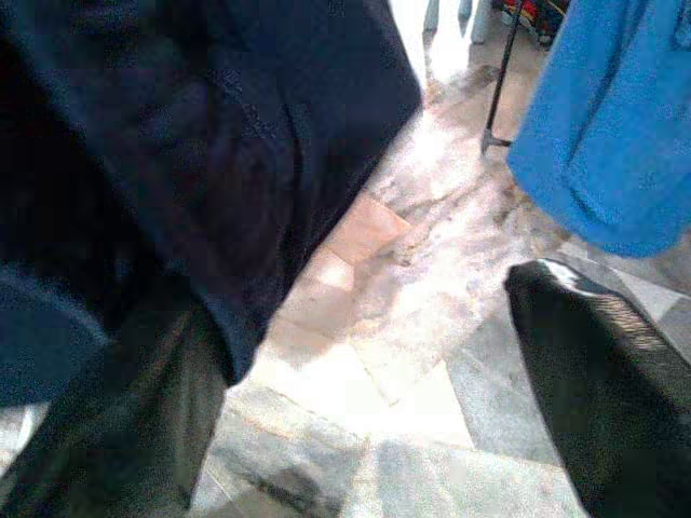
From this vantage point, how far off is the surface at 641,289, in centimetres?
90.7 centimetres
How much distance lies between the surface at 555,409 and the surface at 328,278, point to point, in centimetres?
93.3 centimetres
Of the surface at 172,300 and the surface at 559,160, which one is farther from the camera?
The surface at 559,160
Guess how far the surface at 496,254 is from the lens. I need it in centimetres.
100.9 centimetres
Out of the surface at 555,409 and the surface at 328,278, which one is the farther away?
The surface at 328,278
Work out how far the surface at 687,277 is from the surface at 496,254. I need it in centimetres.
38.3 centimetres
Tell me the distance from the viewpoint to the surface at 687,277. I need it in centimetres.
91.4 centimetres
